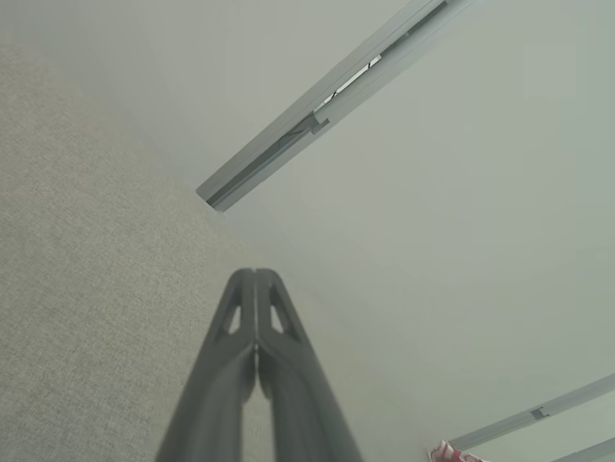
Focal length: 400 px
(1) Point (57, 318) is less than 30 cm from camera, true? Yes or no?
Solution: yes
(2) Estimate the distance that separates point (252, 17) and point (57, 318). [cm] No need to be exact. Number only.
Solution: 55
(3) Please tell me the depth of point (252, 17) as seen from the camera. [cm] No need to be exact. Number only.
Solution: 60
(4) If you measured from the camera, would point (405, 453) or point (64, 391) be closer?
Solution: point (64, 391)
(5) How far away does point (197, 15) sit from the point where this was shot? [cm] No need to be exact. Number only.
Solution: 59
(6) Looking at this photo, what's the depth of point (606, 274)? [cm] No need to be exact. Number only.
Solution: 91
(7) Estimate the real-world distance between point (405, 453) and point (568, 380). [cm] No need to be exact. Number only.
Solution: 83
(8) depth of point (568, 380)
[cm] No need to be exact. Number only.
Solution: 107
